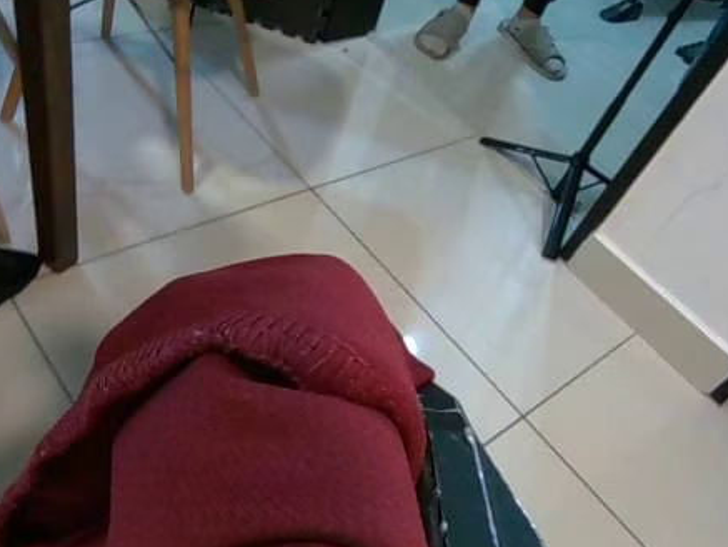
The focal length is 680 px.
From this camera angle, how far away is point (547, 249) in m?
1.42

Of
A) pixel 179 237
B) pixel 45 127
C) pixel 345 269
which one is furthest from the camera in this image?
pixel 179 237

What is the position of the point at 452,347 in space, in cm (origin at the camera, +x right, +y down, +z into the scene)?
(15.2, 12.9, 118.8)

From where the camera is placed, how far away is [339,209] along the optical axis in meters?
1.35

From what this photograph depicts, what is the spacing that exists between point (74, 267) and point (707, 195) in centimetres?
104.8

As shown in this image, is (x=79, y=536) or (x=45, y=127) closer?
(x=79, y=536)

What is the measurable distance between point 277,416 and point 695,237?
4.169 feet

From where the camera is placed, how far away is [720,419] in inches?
48.68

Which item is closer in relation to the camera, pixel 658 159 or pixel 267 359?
pixel 267 359

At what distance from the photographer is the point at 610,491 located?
107.0 cm

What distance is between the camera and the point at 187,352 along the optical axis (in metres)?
0.07

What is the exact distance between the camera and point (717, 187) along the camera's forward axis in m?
1.14

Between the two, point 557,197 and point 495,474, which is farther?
point 557,197

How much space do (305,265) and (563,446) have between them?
1.10 meters

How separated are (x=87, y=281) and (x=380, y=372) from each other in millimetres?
1108

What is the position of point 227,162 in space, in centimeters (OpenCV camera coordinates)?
(-27.2, -21.9, 135.8)

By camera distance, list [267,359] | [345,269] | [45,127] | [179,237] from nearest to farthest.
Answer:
[267,359], [345,269], [45,127], [179,237]

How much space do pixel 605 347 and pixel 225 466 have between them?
131.2 centimetres

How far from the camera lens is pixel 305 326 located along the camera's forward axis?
0.08 metres

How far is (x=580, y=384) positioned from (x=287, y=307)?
120.7 centimetres

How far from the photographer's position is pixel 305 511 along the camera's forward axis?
0.06m

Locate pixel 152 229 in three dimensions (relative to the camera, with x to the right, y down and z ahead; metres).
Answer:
(-0.371, -0.077, 1.190)

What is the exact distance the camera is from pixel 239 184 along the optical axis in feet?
4.34
